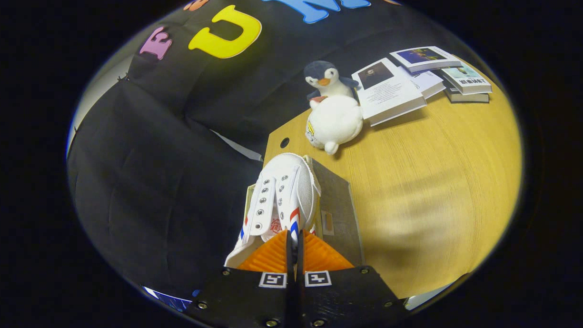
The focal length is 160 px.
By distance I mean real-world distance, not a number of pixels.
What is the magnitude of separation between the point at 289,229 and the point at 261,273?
0.068 m

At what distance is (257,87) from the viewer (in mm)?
659

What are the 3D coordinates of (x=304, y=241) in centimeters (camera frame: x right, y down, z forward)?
(1.1, 7.3, 11.3)

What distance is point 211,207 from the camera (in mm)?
798

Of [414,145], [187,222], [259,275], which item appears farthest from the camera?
[187,222]

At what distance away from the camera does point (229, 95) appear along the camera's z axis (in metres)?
0.703

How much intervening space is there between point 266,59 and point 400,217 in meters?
0.767

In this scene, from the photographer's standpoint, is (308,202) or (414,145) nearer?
(308,202)

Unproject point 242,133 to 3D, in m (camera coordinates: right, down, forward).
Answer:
(-0.321, -0.234, 0.972)

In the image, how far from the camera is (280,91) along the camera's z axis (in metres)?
0.674

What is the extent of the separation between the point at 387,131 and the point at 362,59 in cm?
41.7

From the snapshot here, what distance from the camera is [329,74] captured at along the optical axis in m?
0.360

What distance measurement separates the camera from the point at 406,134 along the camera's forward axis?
0.971ft

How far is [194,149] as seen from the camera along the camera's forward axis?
81.8cm

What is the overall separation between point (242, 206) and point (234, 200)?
71mm

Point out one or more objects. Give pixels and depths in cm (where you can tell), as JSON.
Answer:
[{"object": "table", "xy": [438, 183]}, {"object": "white plush toy", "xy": [335, 121], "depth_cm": 37.2}, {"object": "grey flat-topped box", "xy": [335, 207], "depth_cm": 25.0}]

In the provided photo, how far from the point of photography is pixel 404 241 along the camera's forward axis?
20.9 cm

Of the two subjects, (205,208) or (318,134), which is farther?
(205,208)
